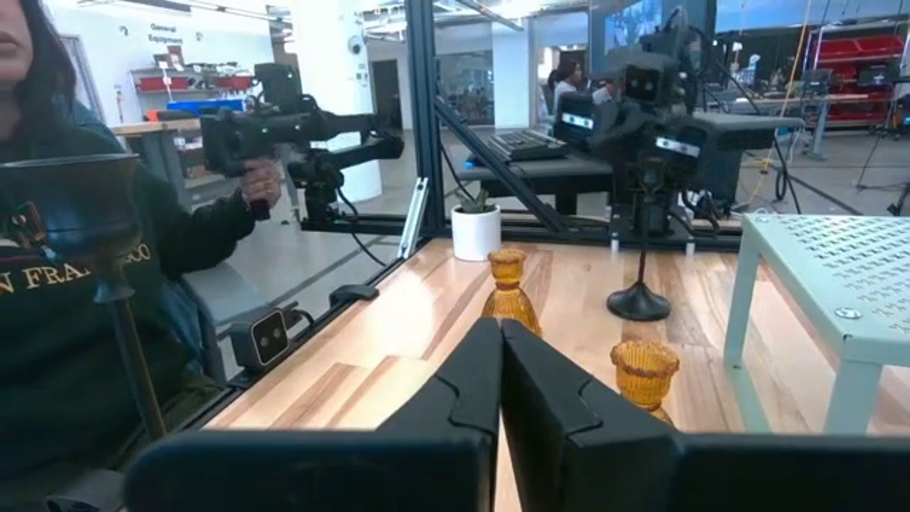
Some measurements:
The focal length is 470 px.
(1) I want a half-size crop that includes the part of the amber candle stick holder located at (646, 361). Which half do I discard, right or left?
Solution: left
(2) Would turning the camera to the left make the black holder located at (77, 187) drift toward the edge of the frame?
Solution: no
